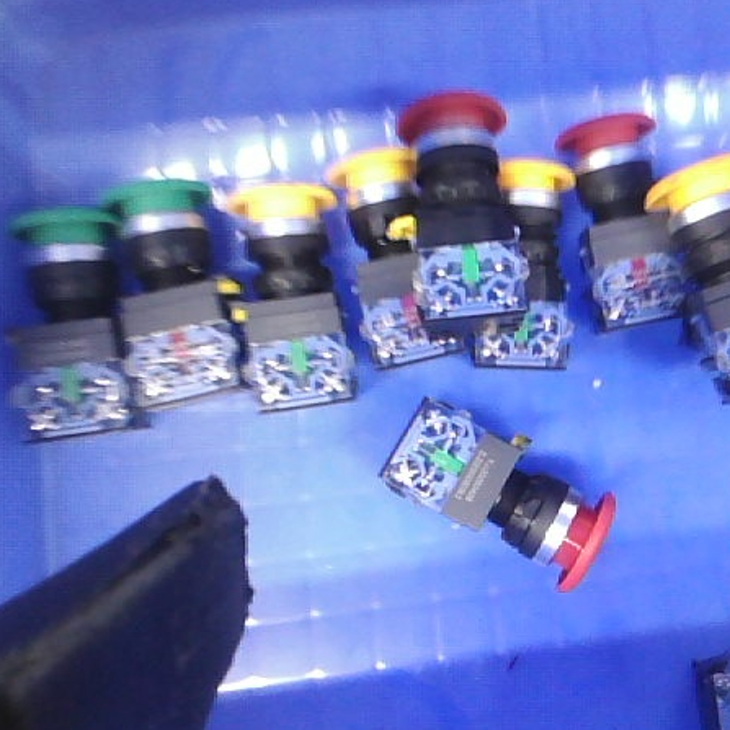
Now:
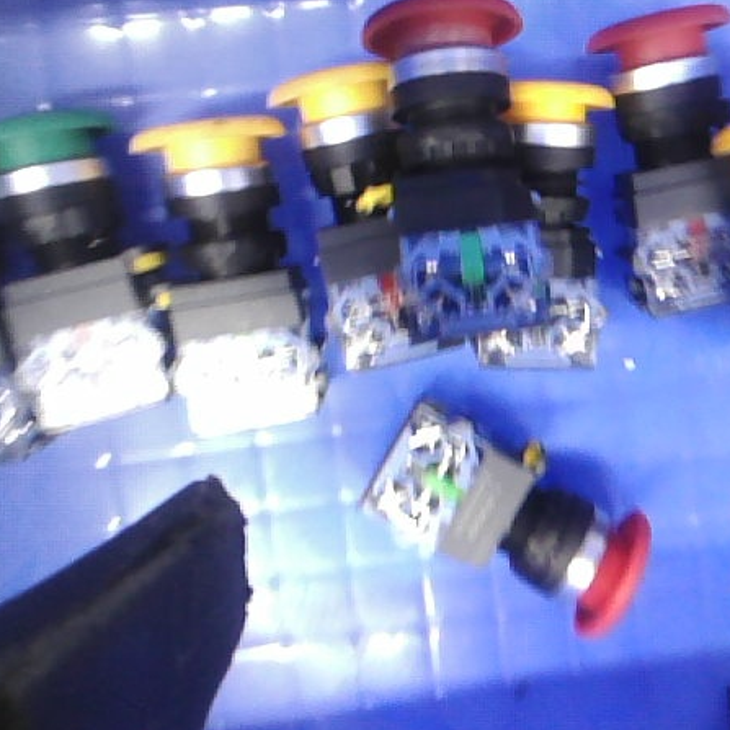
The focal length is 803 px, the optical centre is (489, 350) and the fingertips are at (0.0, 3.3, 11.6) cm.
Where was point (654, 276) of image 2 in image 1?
[609, 302]
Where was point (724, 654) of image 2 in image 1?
[686, 630]
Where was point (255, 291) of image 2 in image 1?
[308, 306]
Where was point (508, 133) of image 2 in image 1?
[498, 189]
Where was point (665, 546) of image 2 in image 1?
[632, 534]
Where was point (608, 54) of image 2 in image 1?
[570, 150]
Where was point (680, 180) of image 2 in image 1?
[624, 229]
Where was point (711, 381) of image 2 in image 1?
[660, 396]
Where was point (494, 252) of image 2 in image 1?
[487, 262]
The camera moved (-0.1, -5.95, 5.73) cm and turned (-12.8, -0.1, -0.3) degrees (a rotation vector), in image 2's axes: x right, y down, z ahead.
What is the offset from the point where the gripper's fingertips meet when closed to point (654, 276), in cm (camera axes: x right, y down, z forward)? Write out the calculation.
Same point in image 1: (609, 302)
Lens distortion: small
Corrected for the turn = (609, 302) rotated by (12.8, 0.1, 0.3) degrees = (616, 117)
Disparity in y = 117 − 276 = -159 px
Pixels from centre = 117 − 350 = -233 px
Depth = (focal length × move down − pixels from centre × move ahead) / disparity = (803 × (-5.95) − (-233) × 5.73) / (-159) = (-4777.85 − (-1335.09)) / (-159) = -3442.76 / (-159) = 21.7 cm
Right of the camera = (x − centre x) × depth / focal length = (654 − 489) × 21.7 / 803 = 4.5 cm
Down from the camera = (y − centre y) × depth / focal length = (276 − 350) × 21.7 / 803 = -2.0 cm
From the fingertips = (right, down, depth) − fingertips = (4.5, -2.0, 21.7) − (0.0, 3.3, 11.6) = (4.5, -5.3, 10.1) cm
Between the fingers? no
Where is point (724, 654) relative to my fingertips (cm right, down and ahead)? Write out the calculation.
Same point in image 1: (686, 630)
Lens distortion: small
Corrected for the turn = (686, 630) rotated by (12.8, 0.1, 0.3) degrees = (677, 441)
Disparity in y = 441 − 654 = -213 px
Pixels from centre = 441 − 350 = 91 px
Depth = (focal length × move down − pixels from centre × move ahead) / disparity = (803 × (-5.95) − 91 × 5.73) / (-213) = (-4777.85 − 521.43) / (-213) = -5299.28 / (-213) = 24.9 cm
Right of the camera ≈ 7.2 cm
Down from the camera ≈ 9.3 cm
From the fingertips = (right, down, depth) − fingertips = (7.2, 9.3, 24.9) − (0.0, 3.3, 11.6) = (7.2, 6.0, 13.3) cm
Between the fingers? no
